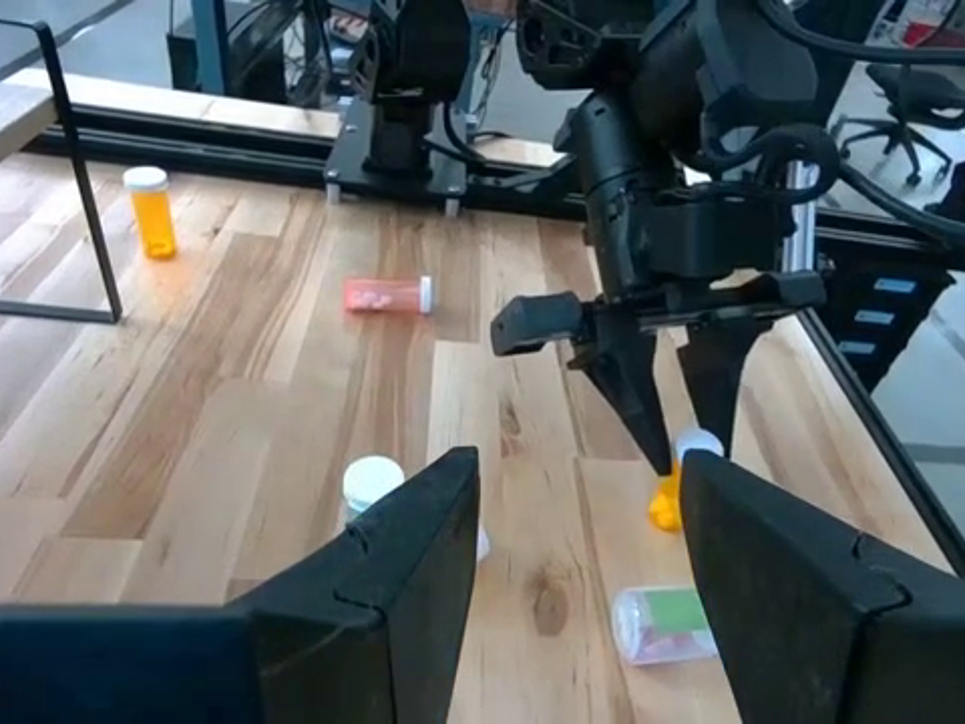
The white cap at (374, 473) sits 29.3 cm from the camera.
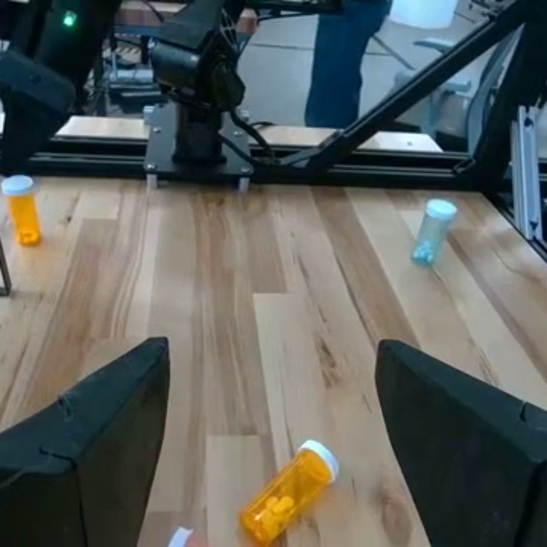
The white-capped orange bottle at (310, 473) sits 29.0 cm from the camera.
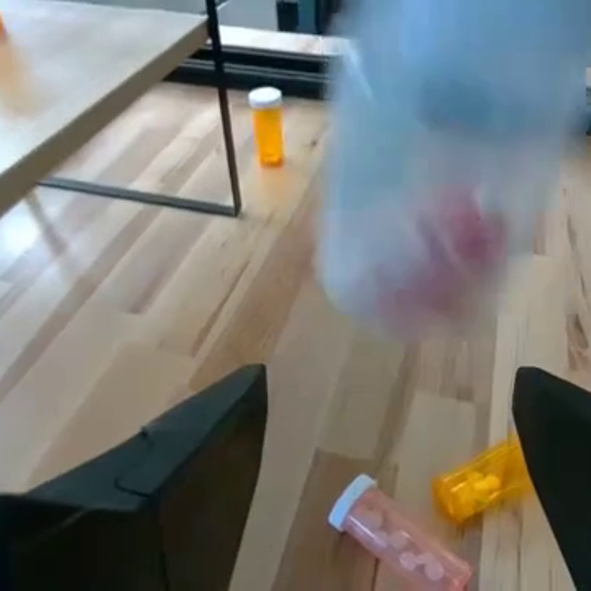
The pink medicine bottle sits 23.8 cm from the camera.
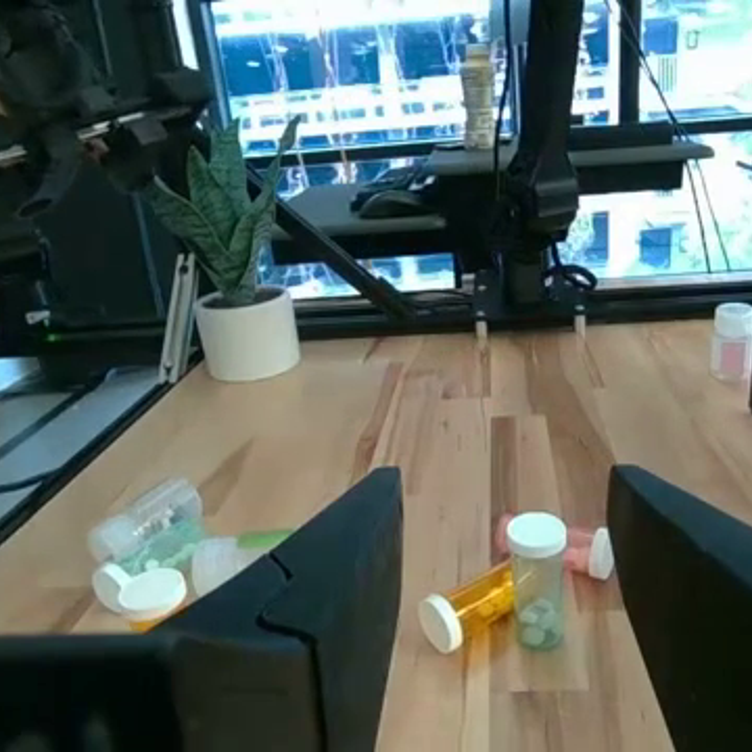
The orange medicine bottle at (460, 613) sits 32.3 cm from the camera.
